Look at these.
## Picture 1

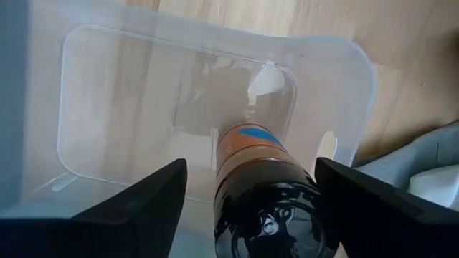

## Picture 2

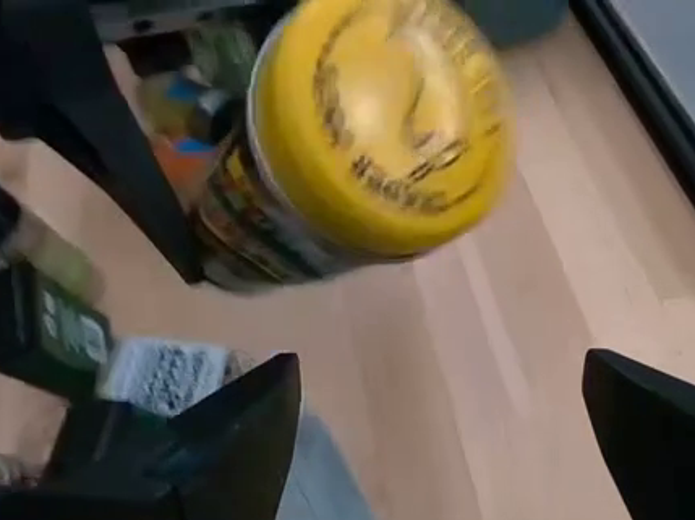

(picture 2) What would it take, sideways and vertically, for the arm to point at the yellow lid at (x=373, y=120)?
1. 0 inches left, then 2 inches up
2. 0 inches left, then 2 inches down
1.
